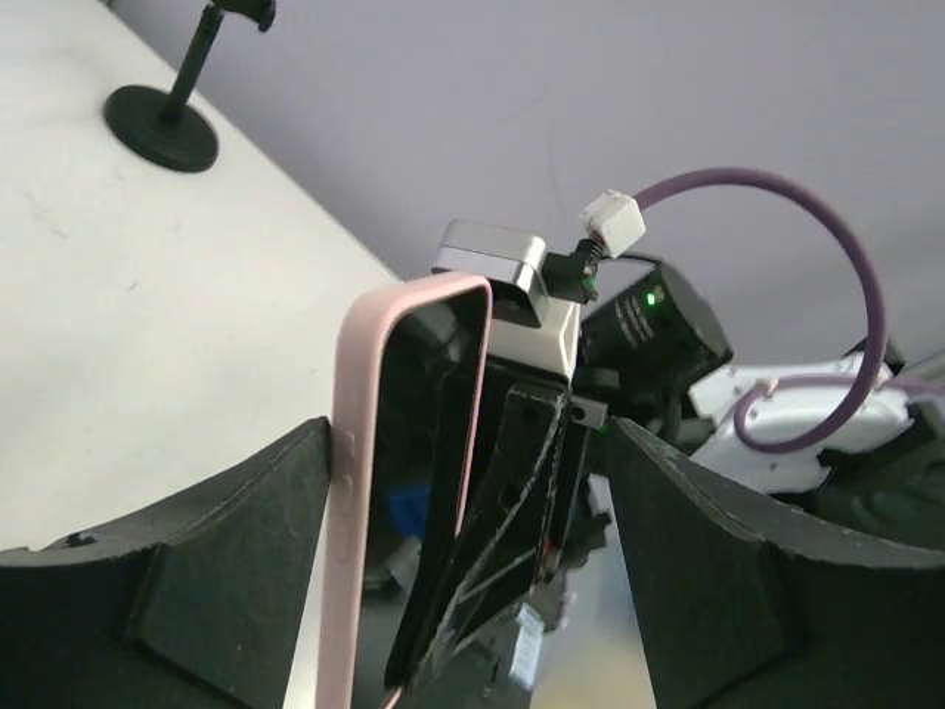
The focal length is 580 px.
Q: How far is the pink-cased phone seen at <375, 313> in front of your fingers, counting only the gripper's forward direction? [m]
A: roughly 0.014 metres
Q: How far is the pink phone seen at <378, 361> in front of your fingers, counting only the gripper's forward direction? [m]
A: roughly 0.006 metres
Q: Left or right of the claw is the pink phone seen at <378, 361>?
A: left
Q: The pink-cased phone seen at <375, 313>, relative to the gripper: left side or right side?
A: left
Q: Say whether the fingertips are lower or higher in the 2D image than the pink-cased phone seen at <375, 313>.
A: lower
